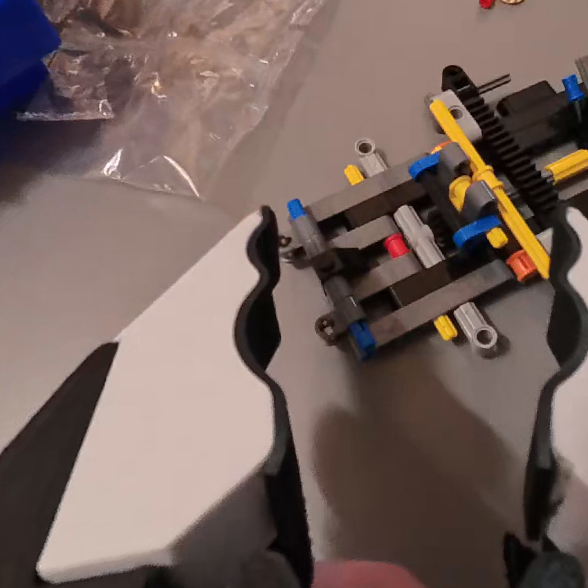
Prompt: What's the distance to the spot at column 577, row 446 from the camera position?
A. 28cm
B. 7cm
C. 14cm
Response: B.

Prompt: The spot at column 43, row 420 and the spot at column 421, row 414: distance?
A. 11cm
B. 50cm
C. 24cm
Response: A.

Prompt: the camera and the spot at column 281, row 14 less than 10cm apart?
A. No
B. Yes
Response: A.

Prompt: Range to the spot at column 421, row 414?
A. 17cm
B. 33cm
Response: A.

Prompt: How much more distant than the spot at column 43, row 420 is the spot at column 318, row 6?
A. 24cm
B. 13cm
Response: B.

